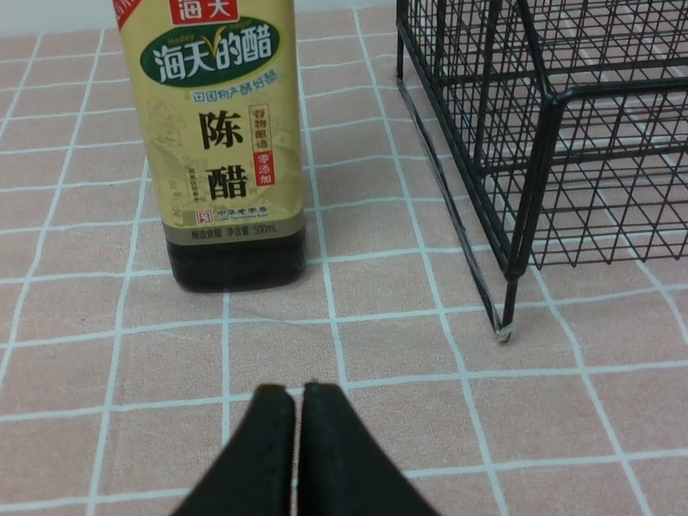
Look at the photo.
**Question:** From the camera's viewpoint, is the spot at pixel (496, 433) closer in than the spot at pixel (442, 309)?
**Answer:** yes

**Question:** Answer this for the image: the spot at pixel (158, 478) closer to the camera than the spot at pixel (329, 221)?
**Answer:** yes

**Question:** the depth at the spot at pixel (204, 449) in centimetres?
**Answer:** Depth: 26.0 cm.

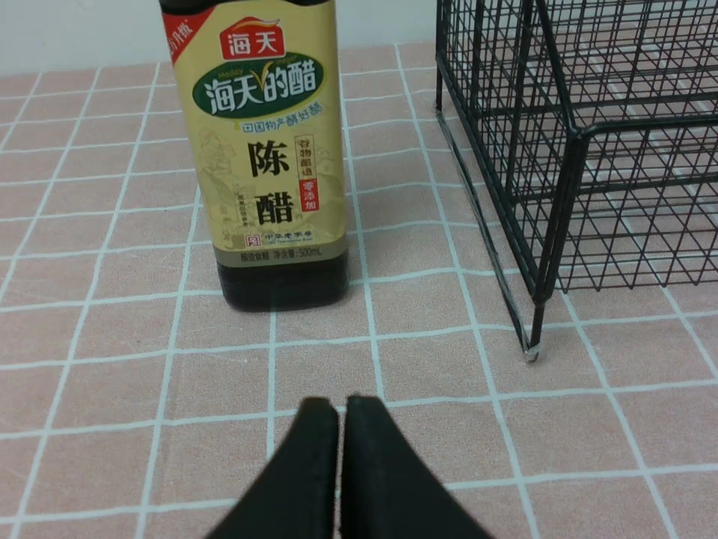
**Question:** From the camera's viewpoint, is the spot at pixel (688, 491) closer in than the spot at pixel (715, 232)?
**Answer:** yes

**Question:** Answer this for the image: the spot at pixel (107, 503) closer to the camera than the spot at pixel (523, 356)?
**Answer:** yes

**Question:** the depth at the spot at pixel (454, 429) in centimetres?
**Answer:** Depth: 27.2 cm.

